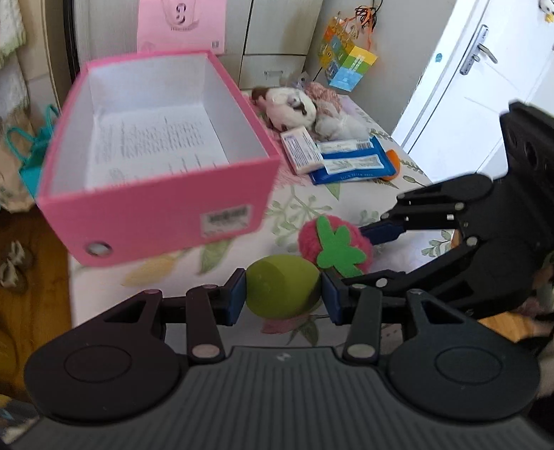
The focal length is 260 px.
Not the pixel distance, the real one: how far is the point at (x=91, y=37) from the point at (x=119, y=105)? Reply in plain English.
The Euclidean distance from the point at (x=91, y=37) to the point at (x=119, y=105) measures 26.7 in.
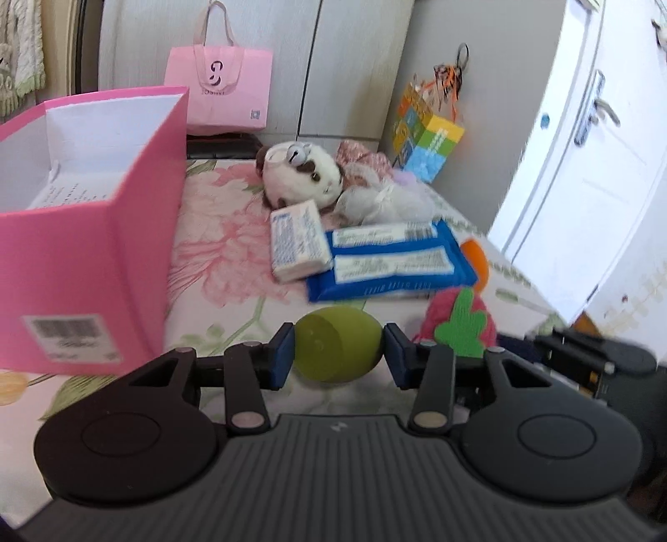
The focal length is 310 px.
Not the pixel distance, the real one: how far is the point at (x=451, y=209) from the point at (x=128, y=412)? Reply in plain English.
The Euclidean distance from the point at (x=451, y=209) to the point at (x=128, y=412) measures 17.1 in.
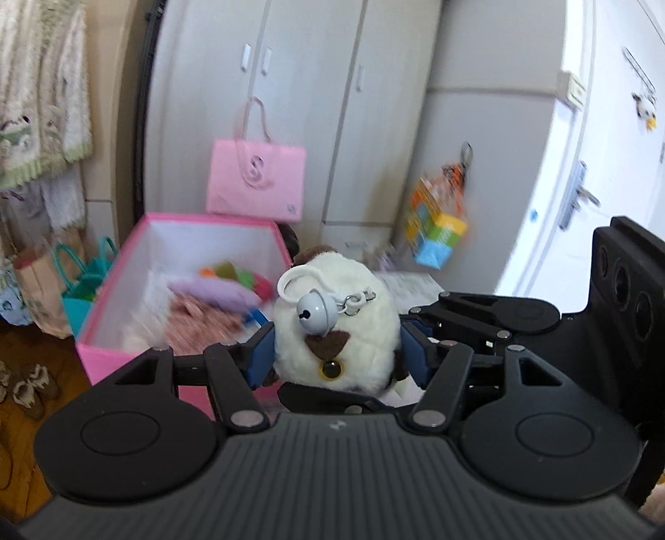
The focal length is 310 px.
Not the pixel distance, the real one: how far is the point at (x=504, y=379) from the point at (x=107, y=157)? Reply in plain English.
The Euclidean distance from the point at (x=504, y=379) to the point at (x=107, y=157) measures 51.4 in.
